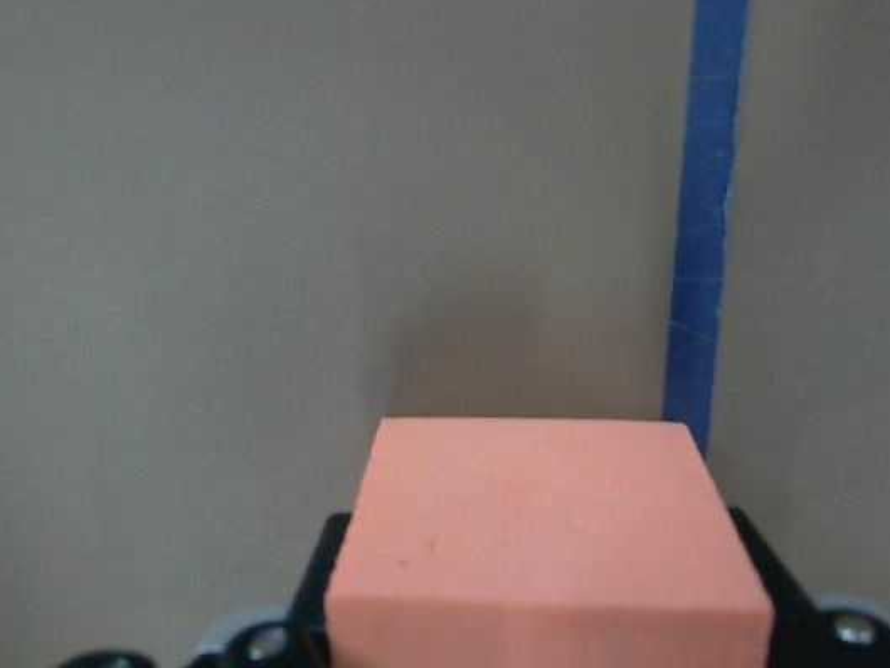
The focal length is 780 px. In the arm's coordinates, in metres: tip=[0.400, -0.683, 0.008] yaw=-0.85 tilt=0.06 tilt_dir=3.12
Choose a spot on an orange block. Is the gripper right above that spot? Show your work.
Orange block: pixel (513, 542)
Going straight down, the gripper lands at: (532, 537)
Gap right in the picture ≈ -0.003 m
Gap up in the picture ≈ 0.025 m
Picture right, in the arm's axes = (cos(yaw), sin(yaw)) = (cos(-0.85), sin(-0.85)) = (0.660, -0.751)
Picture up, in the arm's axes = (-sin(yaw), cos(yaw)) = (0.751, 0.660)
Move = gap right × picture right + gap up × picture up = -0.003 × (0.660, -0.751) + 0.025 × (0.751, 0.660) = (0.017, 0.019) m
Goal = tip + move = (0.400, -0.683) + (0.017, 0.019) = (0.417, -0.664) m
Distance to move = √(0.017² + 0.019²) = 0.025 m
Lined up (within 0.02 m)? 0.025 ≥ 0.02, so no
